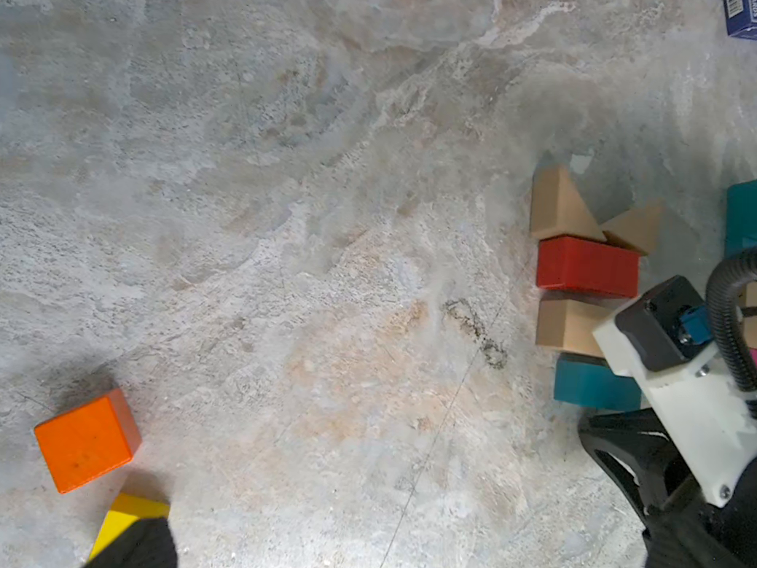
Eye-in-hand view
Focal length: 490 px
- Within the frame, could more equal-width items be lined up side by side to the left of the orange block at [87, 440] than to its right?
- No.
- Suppose we store range-from-camera for the orange block at [87, 440] and the red block at [587, 267]. Which gets the minimum of the two ranges, the red block at [587, 267] or the orange block at [87, 440]?
- The orange block.
- Suppose two grippers wait at opposite side edges of the image. Which one, left or right, has the shorter reach to the orange block at [87, 440]?
- Left.
- Which side of the gripper, left or right, faces toward the red block at [587, 267] in the camera image?
- Right.
- Which way should a virtual pan shift the view, left or right, so that the red block at [587, 267] drifts toward the edge?
- Left.
